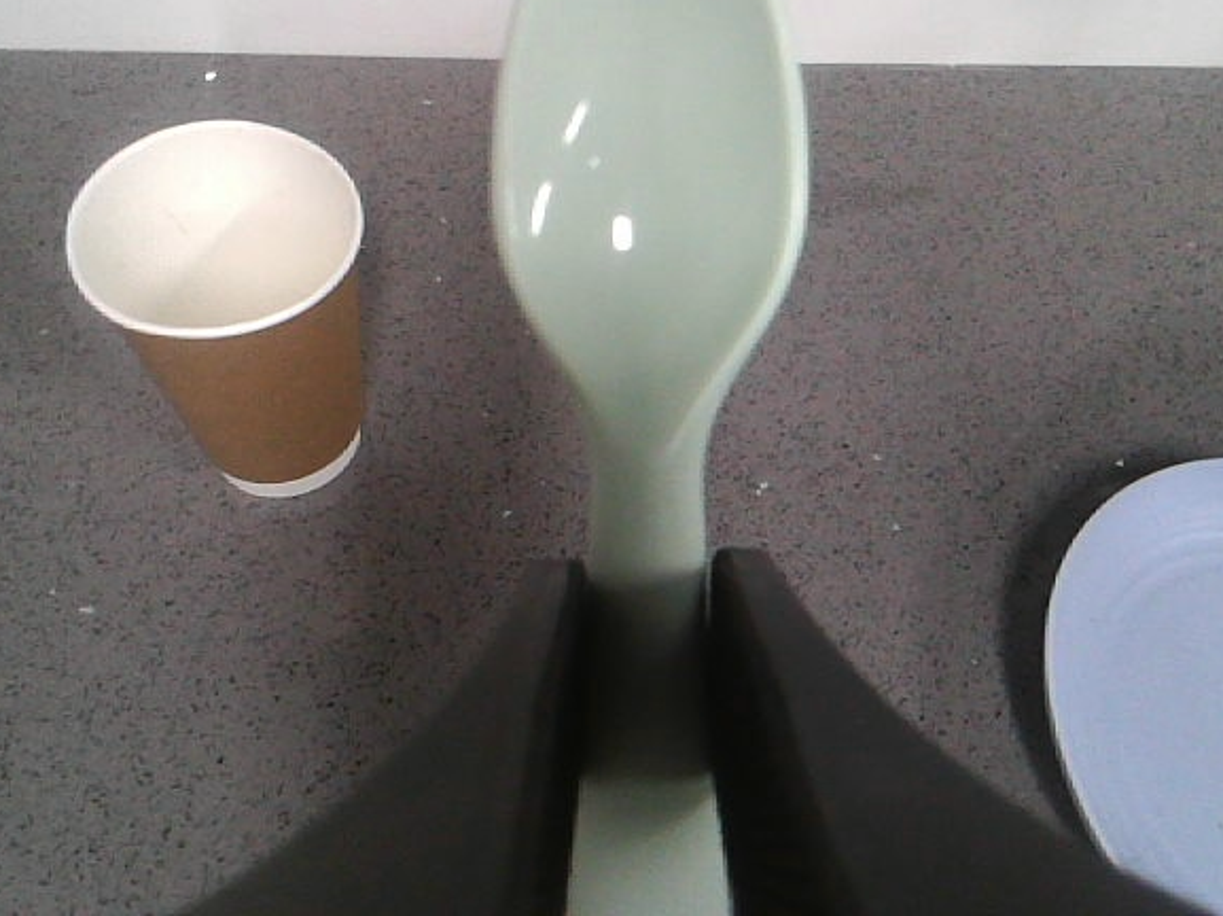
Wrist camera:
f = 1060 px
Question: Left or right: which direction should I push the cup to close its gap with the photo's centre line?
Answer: Right

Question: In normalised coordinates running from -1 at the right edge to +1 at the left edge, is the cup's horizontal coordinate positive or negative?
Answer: Positive

